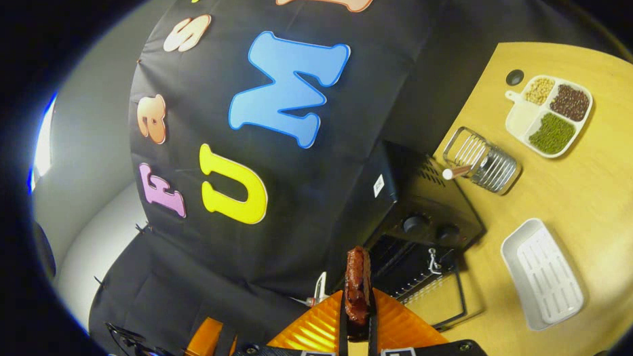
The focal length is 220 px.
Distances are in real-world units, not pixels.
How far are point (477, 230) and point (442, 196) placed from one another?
0.100 m

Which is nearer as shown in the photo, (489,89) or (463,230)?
(463,230)

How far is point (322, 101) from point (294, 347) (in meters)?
0.582

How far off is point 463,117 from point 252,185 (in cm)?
69.8

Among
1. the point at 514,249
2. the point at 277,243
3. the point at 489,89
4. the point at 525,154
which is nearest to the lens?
the point at 514,249

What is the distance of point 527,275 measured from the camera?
0.500 ft

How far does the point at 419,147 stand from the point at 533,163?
0.343 m

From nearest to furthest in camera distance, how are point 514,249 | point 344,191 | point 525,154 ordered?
point 514,249
point 525,154
point 344,191

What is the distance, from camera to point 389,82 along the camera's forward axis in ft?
1.593

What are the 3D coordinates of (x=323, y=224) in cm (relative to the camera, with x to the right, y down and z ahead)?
(2.4, 18.4, 75.0)

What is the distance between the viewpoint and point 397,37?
0.415 meters

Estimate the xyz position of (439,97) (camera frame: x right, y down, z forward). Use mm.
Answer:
(306, -249, 467)

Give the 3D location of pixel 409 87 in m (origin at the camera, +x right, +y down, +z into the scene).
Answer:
(0.224, -0.273, 0.477)

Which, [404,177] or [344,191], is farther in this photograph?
[344,191]

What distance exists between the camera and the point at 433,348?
4.6 centimetres

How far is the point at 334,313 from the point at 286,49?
2.098ft

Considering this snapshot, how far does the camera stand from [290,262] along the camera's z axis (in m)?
0.869

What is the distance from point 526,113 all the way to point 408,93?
0.308 metres

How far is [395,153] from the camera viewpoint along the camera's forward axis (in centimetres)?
38.4

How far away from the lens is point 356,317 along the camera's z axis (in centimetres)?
8.5

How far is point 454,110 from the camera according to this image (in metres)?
0.471

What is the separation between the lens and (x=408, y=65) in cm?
44.9

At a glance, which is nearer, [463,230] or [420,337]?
[420,337]
